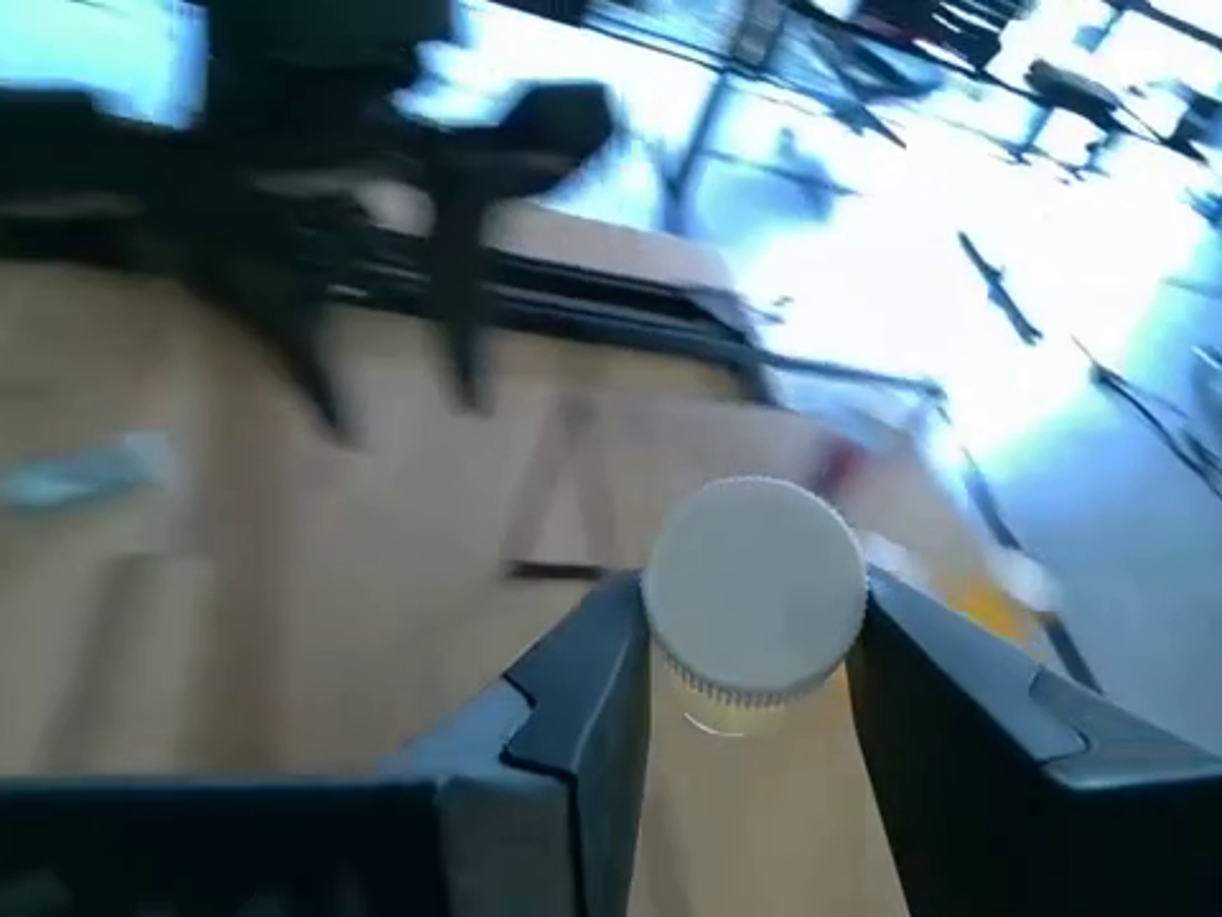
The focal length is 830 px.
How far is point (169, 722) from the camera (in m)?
0.358
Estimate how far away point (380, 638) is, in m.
0.420
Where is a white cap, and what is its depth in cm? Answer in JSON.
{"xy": [754, 571], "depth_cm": 9.5}
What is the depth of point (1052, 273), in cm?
342.1
